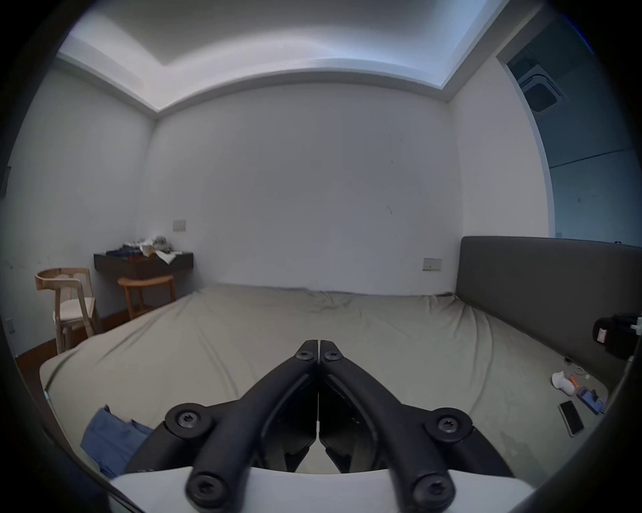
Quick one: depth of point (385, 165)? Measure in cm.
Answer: 130.0 cm
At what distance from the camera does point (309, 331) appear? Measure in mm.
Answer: 792 mm
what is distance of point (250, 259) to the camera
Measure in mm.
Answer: 1416 mm
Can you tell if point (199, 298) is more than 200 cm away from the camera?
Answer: Nope
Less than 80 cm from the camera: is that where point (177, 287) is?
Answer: Nope
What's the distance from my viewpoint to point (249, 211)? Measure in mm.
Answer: 1383 mm
